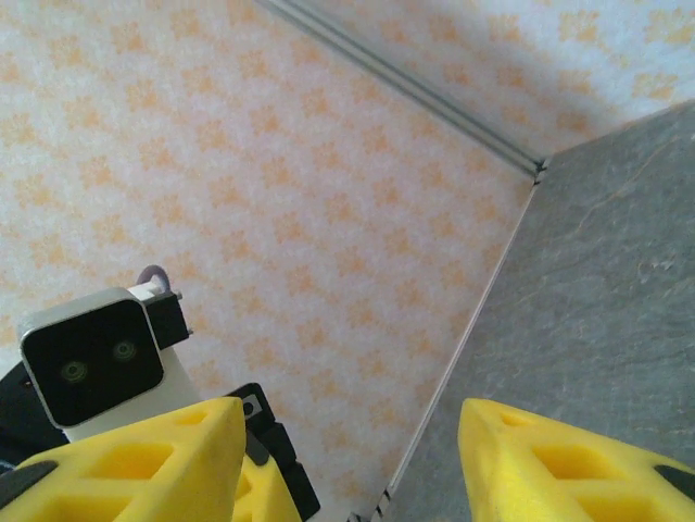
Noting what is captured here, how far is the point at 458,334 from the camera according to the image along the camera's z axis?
801 mm

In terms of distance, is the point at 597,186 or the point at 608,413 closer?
the point at 608,413

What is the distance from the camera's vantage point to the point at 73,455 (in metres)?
0.067

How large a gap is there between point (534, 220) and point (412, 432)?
17.21 inches

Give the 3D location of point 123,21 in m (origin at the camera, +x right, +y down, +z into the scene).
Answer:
(-0.371, -0.383, 0.682)

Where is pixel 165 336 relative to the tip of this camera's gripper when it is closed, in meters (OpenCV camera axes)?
(-0.083, 0.000, 0.095)

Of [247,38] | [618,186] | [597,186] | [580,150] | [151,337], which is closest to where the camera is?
[151,337]

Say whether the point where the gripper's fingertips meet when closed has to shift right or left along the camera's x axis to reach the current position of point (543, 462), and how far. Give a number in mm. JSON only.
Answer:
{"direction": "right", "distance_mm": 32}

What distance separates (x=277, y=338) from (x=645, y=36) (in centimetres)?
65.5

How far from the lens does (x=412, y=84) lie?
2.493 feet

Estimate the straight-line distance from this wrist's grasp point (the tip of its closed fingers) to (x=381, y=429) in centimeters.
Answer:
73.6

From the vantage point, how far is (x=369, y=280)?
76.9 cm

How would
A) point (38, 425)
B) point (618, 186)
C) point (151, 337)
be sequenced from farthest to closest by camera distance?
point (618, 186), point (38, 425), point (151, 337)

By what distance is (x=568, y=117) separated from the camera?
0.659 m

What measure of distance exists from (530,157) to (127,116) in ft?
2.334

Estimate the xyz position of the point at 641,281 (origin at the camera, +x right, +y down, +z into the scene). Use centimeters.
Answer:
(30.4, 2.5, 44.2)

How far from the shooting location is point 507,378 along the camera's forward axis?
22.02 inches

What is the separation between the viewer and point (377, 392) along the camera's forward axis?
77.1 cm

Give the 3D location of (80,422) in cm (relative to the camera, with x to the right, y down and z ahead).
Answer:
(-10.8, 6.6, 16.8)

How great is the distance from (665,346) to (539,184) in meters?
0.420

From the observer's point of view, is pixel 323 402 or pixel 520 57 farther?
pixel 323 402

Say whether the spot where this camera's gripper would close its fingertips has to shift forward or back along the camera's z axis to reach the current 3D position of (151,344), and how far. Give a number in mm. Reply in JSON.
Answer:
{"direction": "forward", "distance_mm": 87}

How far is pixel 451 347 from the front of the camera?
798 mm

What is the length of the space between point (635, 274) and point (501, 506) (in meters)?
0.474

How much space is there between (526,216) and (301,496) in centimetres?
64.5

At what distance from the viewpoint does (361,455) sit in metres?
0.765
